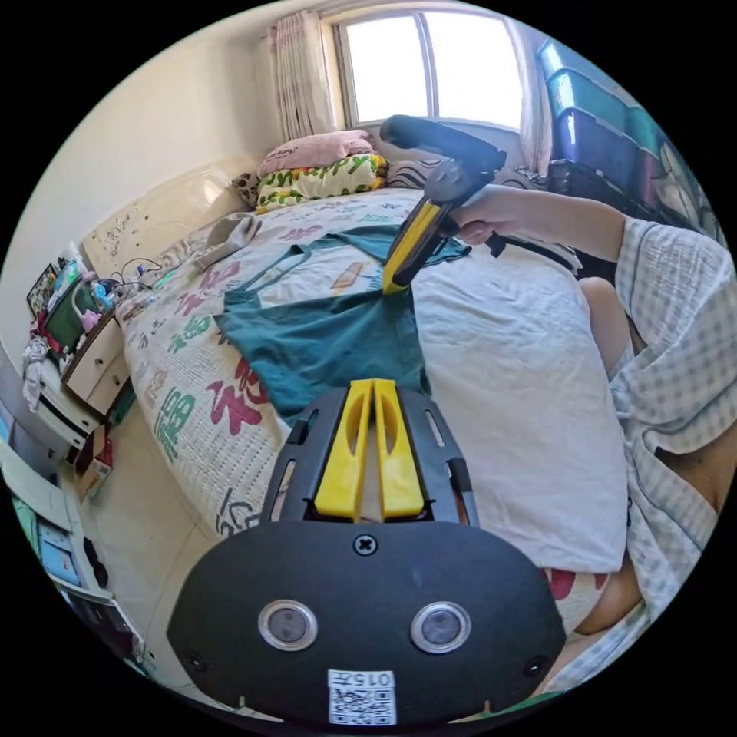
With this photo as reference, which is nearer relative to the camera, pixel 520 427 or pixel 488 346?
pixel 520 427

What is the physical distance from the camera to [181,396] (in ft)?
0.807

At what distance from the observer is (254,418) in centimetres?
20.9

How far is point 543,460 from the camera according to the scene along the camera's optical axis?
0.141m

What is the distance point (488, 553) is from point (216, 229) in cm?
105.7

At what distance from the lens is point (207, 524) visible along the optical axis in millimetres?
162

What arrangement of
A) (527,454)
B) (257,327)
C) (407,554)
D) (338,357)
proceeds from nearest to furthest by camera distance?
(407,554) < (527,454) < (338,357) < (257,327)

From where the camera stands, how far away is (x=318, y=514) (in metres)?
0.061

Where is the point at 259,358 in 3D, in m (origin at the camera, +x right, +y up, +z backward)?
(-0.137, 0.020, -0.245)

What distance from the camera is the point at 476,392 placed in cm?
20.2

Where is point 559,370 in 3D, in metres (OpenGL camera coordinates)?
(0.224, 0.006, -0.198)

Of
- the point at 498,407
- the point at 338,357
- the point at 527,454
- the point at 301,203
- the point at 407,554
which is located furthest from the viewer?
the point at 301,203

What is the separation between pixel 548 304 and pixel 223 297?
63.6 cm

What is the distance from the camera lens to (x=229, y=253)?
572 millimetres

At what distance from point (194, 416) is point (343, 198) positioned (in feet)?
4.226

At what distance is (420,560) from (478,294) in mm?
361

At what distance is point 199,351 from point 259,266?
0.885ft

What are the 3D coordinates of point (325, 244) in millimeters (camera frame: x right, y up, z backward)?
(-111, 323, -470)

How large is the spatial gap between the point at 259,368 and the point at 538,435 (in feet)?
0.987

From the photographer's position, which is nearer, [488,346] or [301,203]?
[488,346]

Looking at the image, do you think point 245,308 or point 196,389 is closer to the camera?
point 196,389

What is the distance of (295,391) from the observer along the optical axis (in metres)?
0.215

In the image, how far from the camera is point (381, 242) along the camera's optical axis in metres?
0.430
